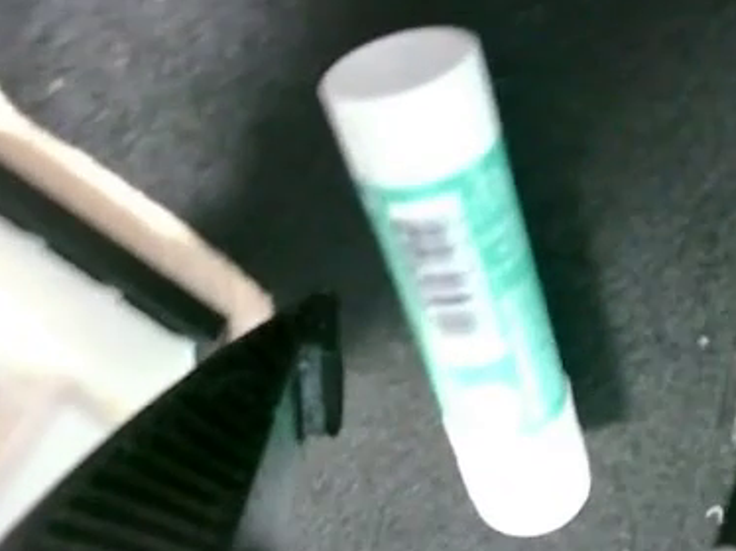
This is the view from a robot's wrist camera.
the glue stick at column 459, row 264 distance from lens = 11.8 centimetres
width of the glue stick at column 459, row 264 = 2.0 centimetres
